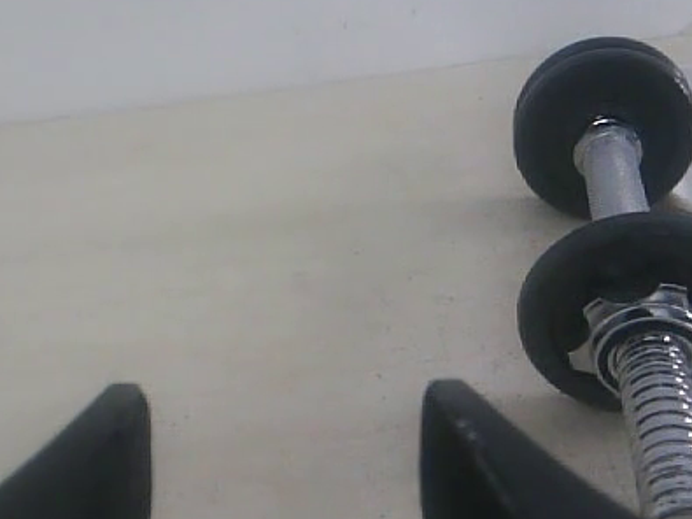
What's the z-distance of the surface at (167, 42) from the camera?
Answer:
64.7 centimetres or so.
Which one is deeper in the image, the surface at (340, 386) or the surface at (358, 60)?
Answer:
The surface at (358, 60) is further away.
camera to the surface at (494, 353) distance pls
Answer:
The depth is 40.6 centimetres.
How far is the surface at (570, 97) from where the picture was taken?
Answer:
45.3 centimetres or so.
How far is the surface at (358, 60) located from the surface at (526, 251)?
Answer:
Just about 27.5 centimetres.
